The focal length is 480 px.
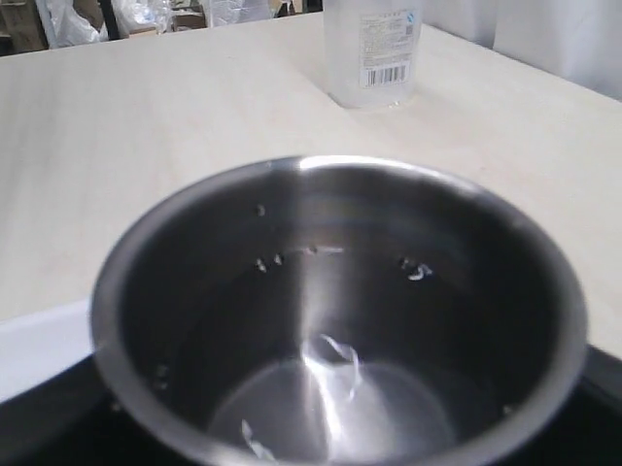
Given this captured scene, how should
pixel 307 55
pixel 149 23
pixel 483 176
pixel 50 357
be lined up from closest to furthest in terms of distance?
1. pixel 50 357
2. pixel 483 176
3. pixel 307 55
4. pixel 149 23

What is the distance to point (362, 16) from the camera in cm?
33.5

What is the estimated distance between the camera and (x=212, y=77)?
45.3 cm

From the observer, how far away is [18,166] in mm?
323

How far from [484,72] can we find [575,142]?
140 millimetres

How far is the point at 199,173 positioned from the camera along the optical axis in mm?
307

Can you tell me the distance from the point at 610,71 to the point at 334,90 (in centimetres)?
22.2

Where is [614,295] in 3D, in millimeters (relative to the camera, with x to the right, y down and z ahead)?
(132, 36, 210)

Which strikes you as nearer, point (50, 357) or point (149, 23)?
point (50, 357)

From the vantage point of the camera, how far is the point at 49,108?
0.403 m

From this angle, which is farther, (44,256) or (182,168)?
(182,168)

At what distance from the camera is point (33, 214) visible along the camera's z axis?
0.903ft

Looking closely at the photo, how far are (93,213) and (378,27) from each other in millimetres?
225

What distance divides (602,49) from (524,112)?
0.098m

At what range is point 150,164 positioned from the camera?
319mm

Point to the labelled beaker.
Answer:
[374, 48]

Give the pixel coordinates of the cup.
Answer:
(339, 319)

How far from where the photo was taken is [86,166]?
1.047ft

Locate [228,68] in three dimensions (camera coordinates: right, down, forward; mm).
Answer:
(-80, -142, 472)
